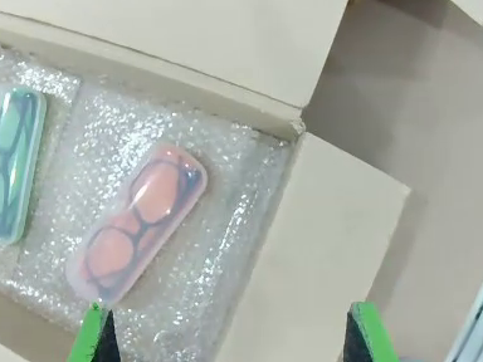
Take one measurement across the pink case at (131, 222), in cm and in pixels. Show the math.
Real size: about 5.9 cm
Endpoints: (114, 209), (162, 246)
Apparent size = sqrt((162 - 114)^2 + (246 - 209)^2) = 61 px
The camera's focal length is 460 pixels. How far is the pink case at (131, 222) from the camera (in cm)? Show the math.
Distance = focal length * real size / apparent size = 460 * 5.9 / 61 = 44.5 cm
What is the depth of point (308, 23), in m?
0.310
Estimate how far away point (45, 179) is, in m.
0.444
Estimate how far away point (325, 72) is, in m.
0.397
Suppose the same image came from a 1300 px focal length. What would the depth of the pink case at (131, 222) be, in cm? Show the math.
Distance = focal length * real size / apparent size = 1300 * 5.9 / 61 = 125.7 cm
